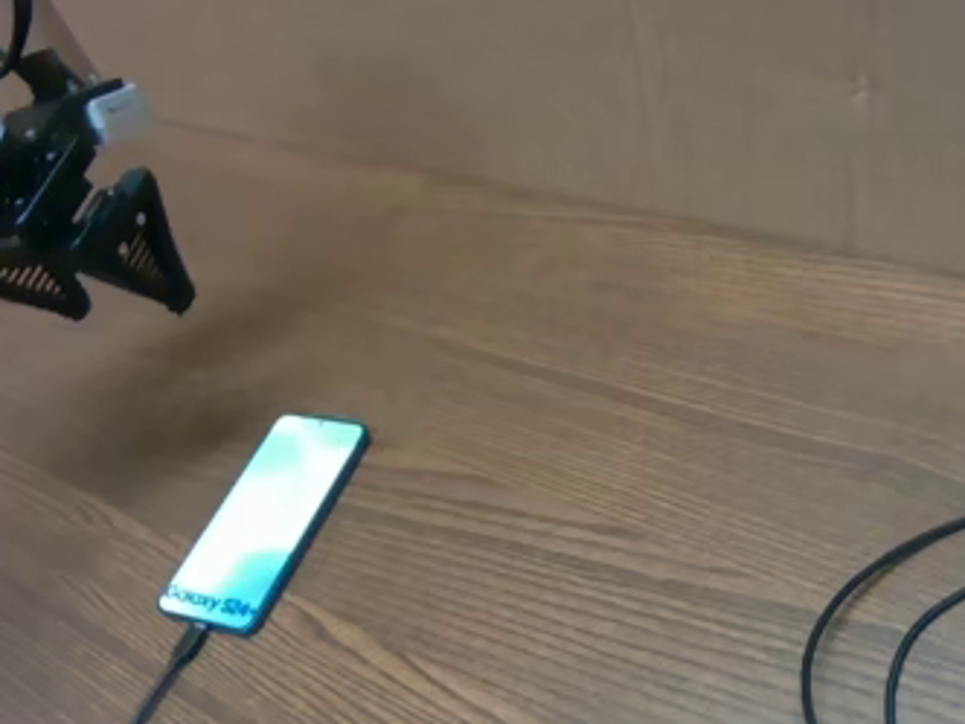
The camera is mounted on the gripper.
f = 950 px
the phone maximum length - 15.5 centimeters
